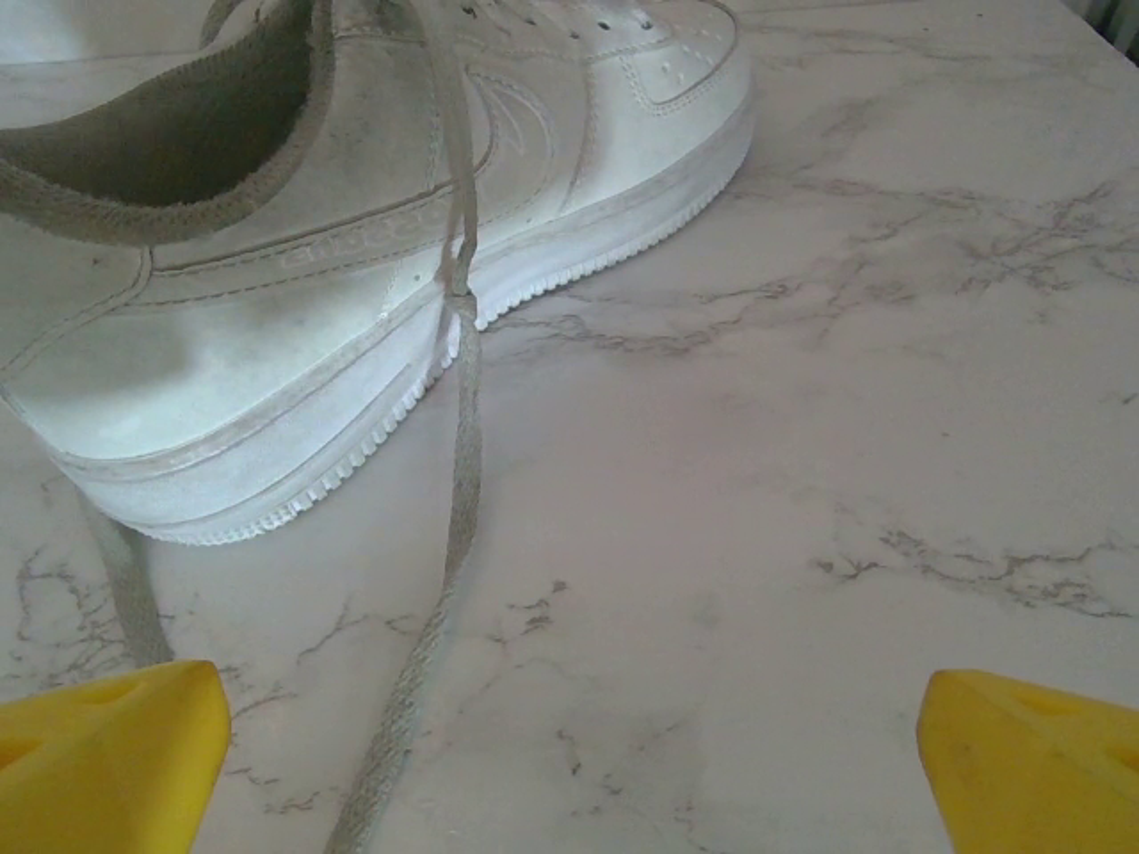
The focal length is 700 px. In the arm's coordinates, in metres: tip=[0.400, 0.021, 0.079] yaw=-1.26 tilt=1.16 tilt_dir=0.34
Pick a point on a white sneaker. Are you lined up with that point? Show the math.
White sneaker: at (226, 321)
Spot straight below the gripper: (595, 821)
Gap right in the picture ≈ -0.072 m
Gap up in the picture ≈ 0.080 m
Picture right, in the arm's axes = (cos(yaw), sin(yaw)) = (cos(-1.26), sin(-1.26)) = (0.306, -0.952)
Picture up, in the arm's axes = (-sin(yaw), cos(yaw)) = (0.952, 0.306)
Move = gap right · picture right + gap up · picture up = -0.072 · (0.306, -0.952) + 0.080 · (0.952, 0.306) = (0.054, 0.093) m
Goal = tip + move = (0.400, 0.021) + (0.054, 0.093) = (0.454, 0.114) m
Distance to move = √(0.054² + 0.093²) = 0.108 m
Lined up (within 0.02 m)? 0.108 ≥ 0.02, so no
